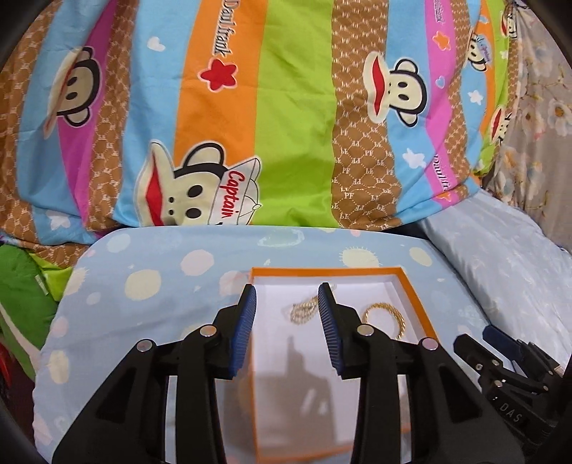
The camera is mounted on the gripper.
**what is the distance from camera to the point at x=129, y=143 minus the distance to the light blue cushion at x=160, y=278
A: 6.3 cm
B: 9.5 cm
C: 4.2 cm**
C

**How far back from the lens is the striped monkey-print quilt at x=286, y=106?
A: 17.8 cm
B: 34.5 cm
C: 9.2 cm**
B

**Which of the point at x=177, y=120 and the orange box at x=416, y=300 is at the greater distance from the camera?
A: the orange box at x=416, y=300
B: the point at x=177, y=120**
B

**How much further from the lens than the point at x=264, y=316 is the point at x=287, y=150?
A: 6.4 cm
B: 12.1 cm
C: 3.3 cm**
B

